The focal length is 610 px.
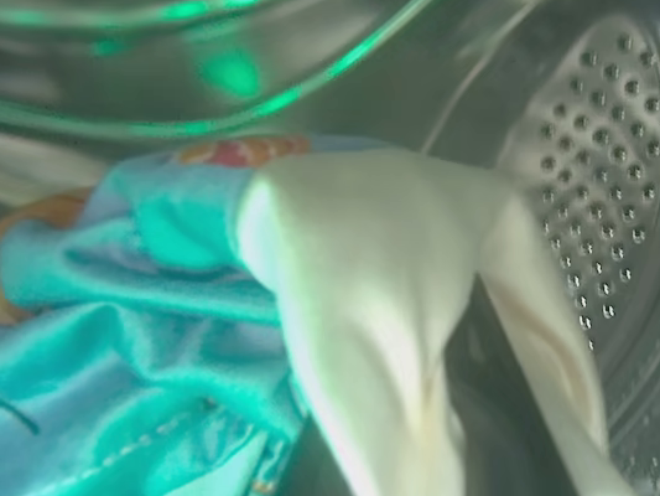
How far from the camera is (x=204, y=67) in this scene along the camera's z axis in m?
0.30

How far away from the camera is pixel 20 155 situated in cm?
31.2

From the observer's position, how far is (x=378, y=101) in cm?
30.7

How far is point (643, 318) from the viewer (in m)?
0.34

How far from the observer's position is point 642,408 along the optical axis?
0.35 metres
